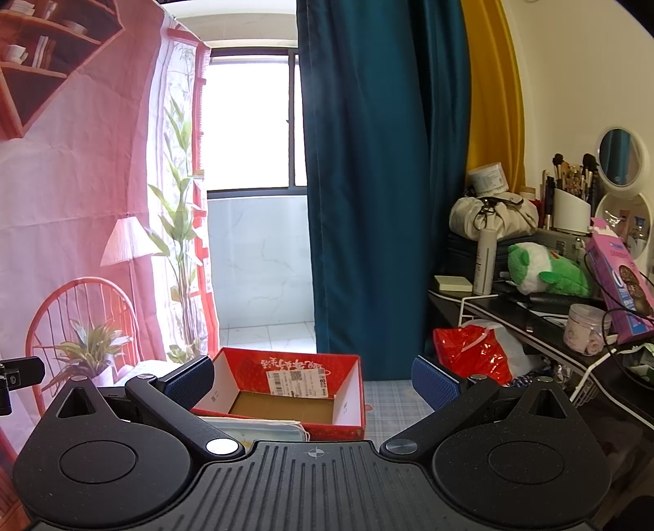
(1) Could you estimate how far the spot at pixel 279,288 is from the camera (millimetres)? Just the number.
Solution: 2383
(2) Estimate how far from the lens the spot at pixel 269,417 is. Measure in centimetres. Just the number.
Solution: 60.7
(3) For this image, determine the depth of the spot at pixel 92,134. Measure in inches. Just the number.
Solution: 21.3
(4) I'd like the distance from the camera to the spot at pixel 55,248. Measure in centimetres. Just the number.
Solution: 49.0
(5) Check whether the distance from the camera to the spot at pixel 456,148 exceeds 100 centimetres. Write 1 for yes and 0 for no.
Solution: 0
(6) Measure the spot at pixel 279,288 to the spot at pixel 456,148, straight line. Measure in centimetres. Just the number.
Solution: 182.6
